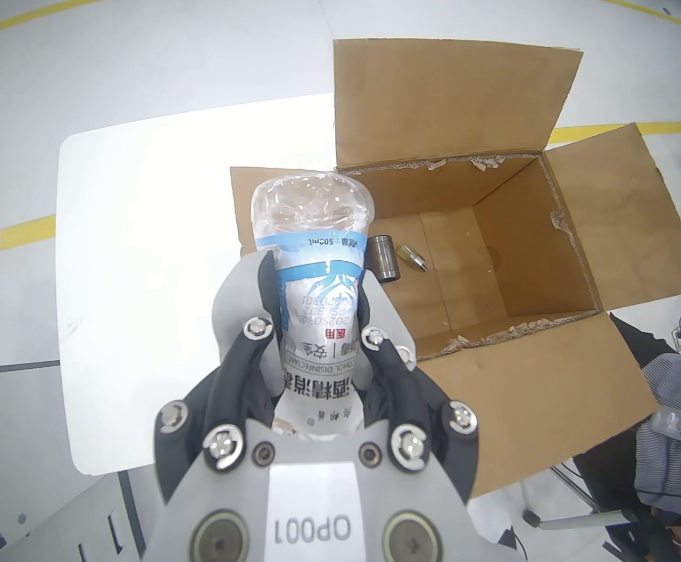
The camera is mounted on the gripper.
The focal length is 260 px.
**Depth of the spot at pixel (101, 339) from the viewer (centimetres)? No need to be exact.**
I'd say 38 centimetres.

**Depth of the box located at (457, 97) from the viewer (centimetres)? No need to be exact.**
I'd say 27 centimetres.

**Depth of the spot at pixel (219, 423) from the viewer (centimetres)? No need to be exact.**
I'd say 6 centimetres.

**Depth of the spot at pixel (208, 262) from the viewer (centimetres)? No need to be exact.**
I'd say 42 centimetres.

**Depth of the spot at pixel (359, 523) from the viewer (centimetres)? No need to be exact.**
I'd say 5 centimetres.

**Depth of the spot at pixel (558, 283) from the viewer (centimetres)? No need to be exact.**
I'd say 35 centimetres.

